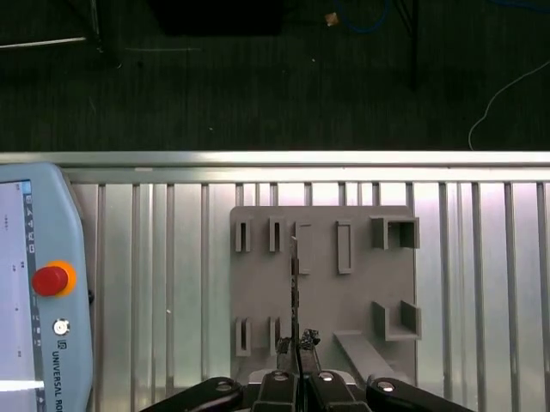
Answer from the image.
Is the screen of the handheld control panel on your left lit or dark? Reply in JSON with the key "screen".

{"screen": "lit"}

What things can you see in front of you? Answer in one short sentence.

I can see a ribbed metal table, a grey board with raised rectangular holders, a blue-grey control panel with a red button, a pale cable on the dark floor, and part of my gripper.

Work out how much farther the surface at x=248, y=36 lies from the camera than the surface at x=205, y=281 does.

0.833 m

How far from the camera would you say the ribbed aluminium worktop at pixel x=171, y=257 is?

0.389 m

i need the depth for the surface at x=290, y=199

0.392 m

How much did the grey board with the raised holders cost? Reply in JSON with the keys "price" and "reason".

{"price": null, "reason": "I can't tell what it cost from a photo."}

